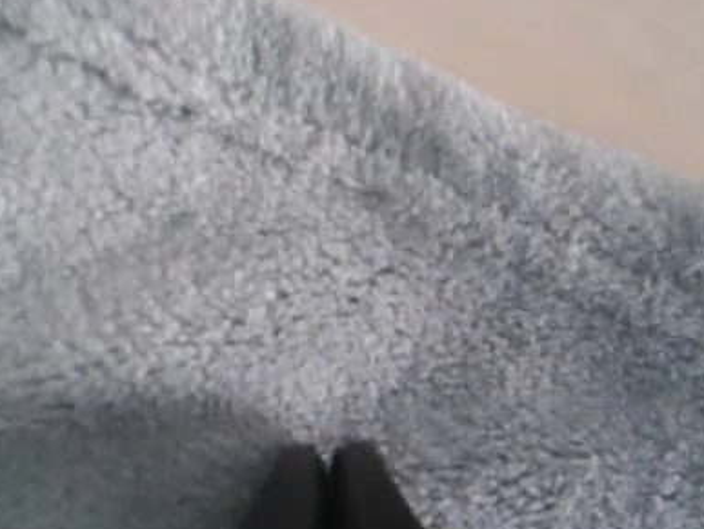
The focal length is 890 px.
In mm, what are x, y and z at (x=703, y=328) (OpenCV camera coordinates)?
(54, 10, 140)

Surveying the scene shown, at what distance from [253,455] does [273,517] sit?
1.14 inches

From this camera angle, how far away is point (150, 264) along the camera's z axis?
12.2 centimetres

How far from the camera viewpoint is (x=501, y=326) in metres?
0.135

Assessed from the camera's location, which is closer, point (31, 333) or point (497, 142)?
point (31, 333)

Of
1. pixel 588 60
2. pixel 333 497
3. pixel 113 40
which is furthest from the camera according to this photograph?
pixel 588 60

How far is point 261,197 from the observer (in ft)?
0.419

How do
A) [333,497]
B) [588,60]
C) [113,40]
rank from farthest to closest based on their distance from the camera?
[588,60], [113,40], [333,497]

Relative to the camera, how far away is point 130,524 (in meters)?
0.117

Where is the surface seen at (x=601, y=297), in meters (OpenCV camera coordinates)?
(0.038, 0.005, 0.138)

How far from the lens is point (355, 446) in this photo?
4.53 inches

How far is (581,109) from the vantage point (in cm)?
14.5

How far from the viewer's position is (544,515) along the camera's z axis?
129 mm

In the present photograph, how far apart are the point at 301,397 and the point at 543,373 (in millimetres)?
37

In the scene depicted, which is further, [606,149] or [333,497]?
[606,149]

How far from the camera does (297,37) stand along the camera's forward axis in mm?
132

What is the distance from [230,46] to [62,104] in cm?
2.5

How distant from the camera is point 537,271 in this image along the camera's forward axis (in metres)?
0.136

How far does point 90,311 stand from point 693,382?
90 mm

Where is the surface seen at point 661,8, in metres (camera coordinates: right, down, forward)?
(0.052, -0.043, 0.152)

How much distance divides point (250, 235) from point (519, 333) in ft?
0.141

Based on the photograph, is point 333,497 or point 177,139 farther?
point 177,139

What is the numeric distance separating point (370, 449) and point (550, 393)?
0.112 ft
